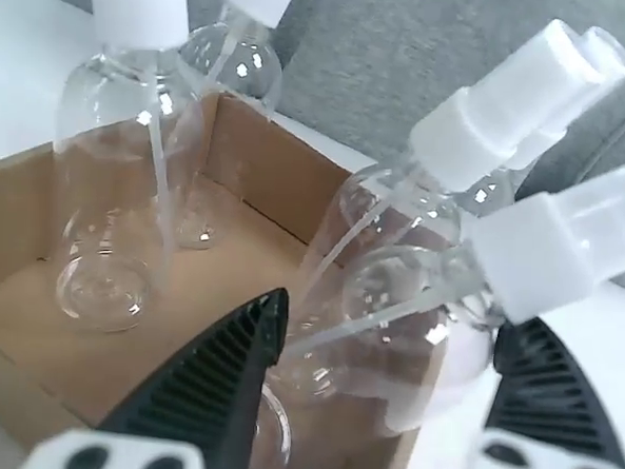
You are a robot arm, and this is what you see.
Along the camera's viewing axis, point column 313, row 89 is 321 mm out.
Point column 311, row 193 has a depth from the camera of 243 mm.
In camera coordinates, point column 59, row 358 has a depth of 170 mm.
